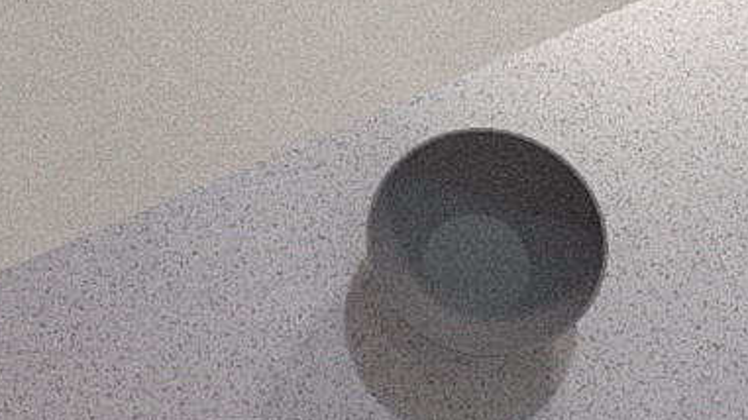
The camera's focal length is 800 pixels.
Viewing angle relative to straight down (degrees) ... 22
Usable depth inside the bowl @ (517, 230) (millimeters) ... 75
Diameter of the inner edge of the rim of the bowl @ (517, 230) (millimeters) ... 185
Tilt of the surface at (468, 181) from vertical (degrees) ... 39
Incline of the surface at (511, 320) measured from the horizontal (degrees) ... 48
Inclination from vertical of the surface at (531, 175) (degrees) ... 30
